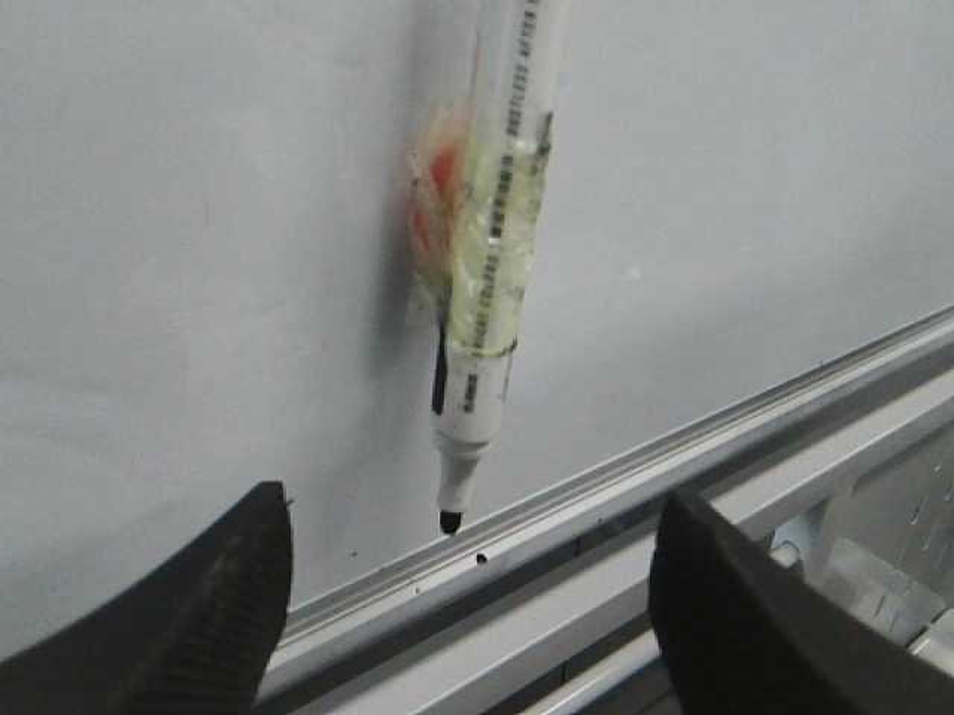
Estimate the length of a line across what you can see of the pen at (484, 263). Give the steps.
Physical size ≈ 2.4 cm
Edge pixels: (414, 251), (529, 271)
Size in pixels = √((529 - 414)² + (271 - 251)²) = 117 px
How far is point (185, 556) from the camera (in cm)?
8.7
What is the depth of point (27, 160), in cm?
10.5
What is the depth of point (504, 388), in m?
0.146
